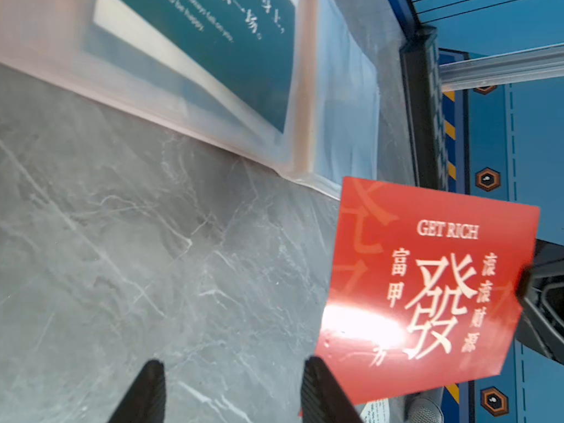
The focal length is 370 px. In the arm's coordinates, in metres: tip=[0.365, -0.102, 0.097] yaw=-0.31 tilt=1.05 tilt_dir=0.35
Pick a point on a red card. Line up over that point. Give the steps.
Red card: at (433, 255)
Going straight down, the gripper lands at: (67, 320)
Offset right in the image ≈ 0.110 m
Offset up in the image ≈ 0.020 m
Image right, in the arm's axes = (cos(yaw), sin(yaw)) = (cos(-0.31), sin(-0.31)) = (0.952, -0.305)
Image up, in the arm's axes = (-sin(yaw), cos(yaw)) = (0.305, 0.952)
Move = offset right × image right + offset up × image up = 0.110 × (0.952, -0.305) + 0.020 × (0.305, 0.952) = (0.111, -0.015) m
New position = tip + move = (0.365, -0.102) + (0.111, -0.015) = (0.476, -0.117) m
Distance to move = √(0.111² + (-0.015)²) = 0.112 m
Lined up before moving (within 0.02 m)? 0.112 ≥ 0.02, so no
